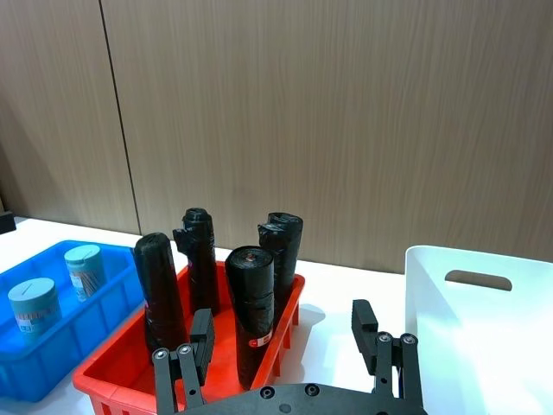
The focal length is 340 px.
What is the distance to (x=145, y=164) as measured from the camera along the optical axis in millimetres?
693

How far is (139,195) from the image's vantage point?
725 mm

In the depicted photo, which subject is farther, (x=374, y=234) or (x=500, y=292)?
(x=374, y=234)

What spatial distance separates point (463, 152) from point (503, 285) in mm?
237

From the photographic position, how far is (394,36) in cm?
47.9

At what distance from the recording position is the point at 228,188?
653 mm

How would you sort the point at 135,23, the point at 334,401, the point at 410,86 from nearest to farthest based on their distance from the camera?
the point at 334,401
the point at 410,86
the point at 135,23

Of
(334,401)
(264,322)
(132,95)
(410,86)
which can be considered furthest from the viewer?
(132,95)

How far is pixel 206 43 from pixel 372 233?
1.411 feet

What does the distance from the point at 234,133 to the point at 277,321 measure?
0.34 metres

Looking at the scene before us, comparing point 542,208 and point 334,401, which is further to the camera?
point 542,208

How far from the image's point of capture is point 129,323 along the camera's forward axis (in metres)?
0.38

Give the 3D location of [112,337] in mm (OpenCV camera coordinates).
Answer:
(-174, 139, 362)

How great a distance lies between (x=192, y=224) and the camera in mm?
447

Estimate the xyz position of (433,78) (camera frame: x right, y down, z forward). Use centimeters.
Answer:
(22.6, -18.5, 48.2)

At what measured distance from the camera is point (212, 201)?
67.4 cm

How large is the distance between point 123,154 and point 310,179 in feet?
1.29

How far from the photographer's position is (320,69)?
526 mm

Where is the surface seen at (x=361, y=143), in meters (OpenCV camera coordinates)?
(0.139, -0.104, 0.546)

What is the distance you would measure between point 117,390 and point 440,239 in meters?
0.50

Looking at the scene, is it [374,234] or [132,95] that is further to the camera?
[132,95]

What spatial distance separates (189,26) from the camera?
56.7 cm

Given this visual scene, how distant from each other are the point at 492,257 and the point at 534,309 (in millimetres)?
82
